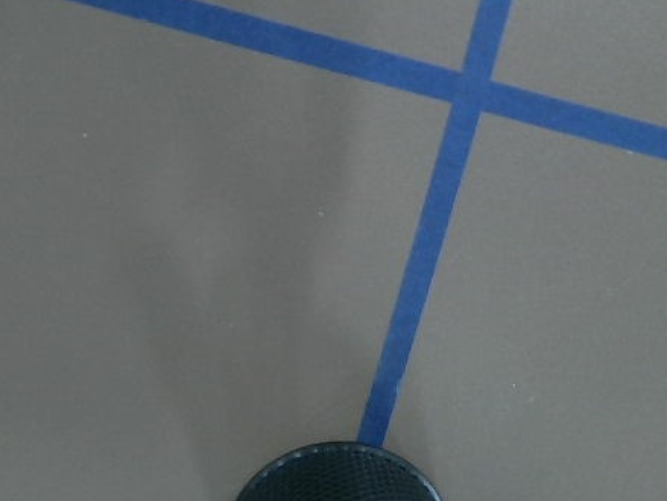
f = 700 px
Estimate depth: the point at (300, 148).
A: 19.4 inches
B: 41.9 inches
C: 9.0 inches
C
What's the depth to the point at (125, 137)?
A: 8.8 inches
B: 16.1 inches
A
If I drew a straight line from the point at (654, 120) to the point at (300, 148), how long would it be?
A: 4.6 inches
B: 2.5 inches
A
